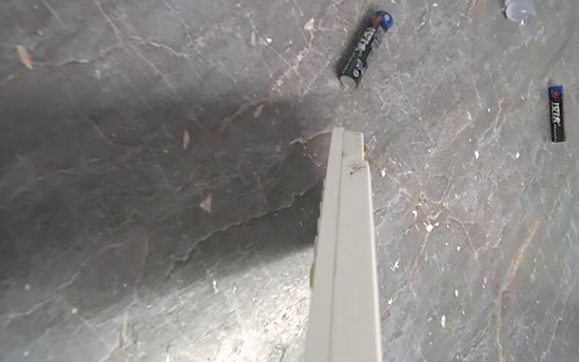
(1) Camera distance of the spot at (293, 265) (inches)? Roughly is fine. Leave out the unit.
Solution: 8
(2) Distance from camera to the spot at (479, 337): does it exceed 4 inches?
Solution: Yep.
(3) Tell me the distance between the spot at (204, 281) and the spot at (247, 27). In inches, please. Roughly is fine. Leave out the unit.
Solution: 4
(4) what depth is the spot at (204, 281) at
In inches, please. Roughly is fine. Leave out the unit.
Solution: 7
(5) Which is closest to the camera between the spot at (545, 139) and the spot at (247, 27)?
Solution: spot at (247, 27)
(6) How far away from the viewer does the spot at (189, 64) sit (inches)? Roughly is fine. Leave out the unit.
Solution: 7
